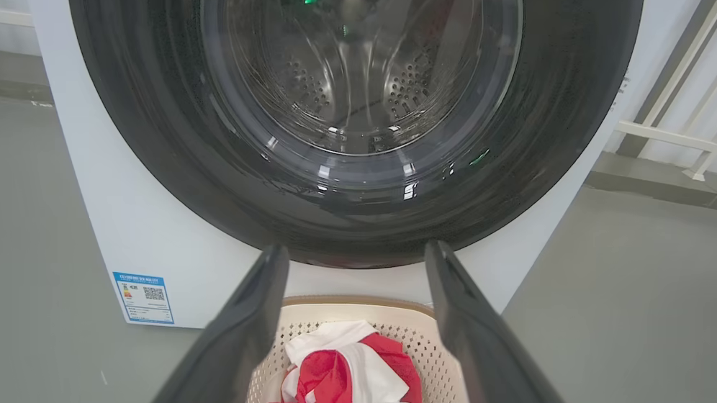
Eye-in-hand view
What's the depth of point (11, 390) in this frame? The camera sees point (11, 390) at a depth of 468 mm.
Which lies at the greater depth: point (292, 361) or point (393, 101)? Of the pair point (292, 361) and point (393, 101), the one farther out is point (292, 361).
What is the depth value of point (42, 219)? The distance between the camera and point (42, 219) comes out to 741 mm.
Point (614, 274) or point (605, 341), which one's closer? Between point (605, 341) and point (614, 274), the one more in the foreground is point (605, 341).
